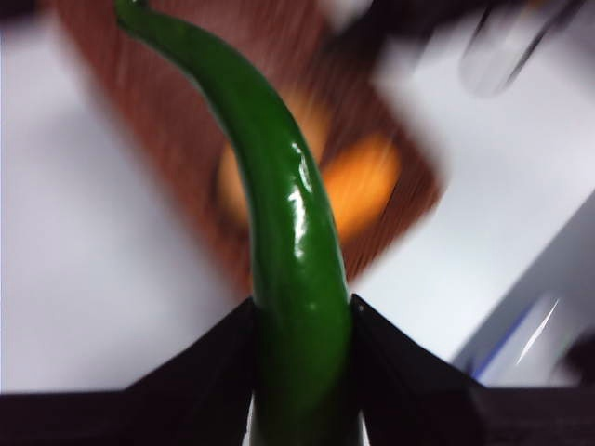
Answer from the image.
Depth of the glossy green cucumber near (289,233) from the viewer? 10.2 cm, roughly.
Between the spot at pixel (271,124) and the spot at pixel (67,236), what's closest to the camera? The spot at pixel (271,124) is closer.
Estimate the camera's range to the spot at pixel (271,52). 40.8 cm, roughly.
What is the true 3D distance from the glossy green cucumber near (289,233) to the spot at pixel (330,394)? My estimate is 3.9 cm.
